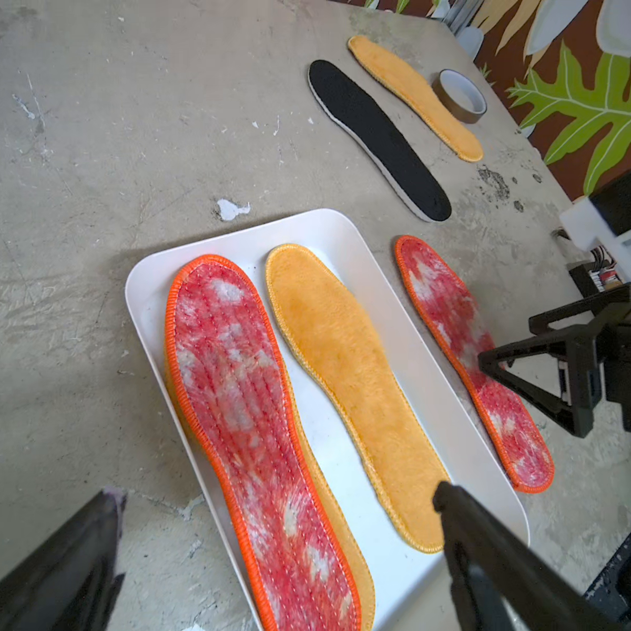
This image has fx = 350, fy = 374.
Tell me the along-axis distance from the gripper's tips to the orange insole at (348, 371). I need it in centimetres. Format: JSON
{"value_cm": 15.7}
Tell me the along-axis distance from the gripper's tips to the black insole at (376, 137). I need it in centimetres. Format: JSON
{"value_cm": 39.2}
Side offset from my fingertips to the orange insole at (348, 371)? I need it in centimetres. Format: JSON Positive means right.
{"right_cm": 4.7}
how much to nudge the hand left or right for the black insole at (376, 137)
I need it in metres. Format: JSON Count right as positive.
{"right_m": 0.105}
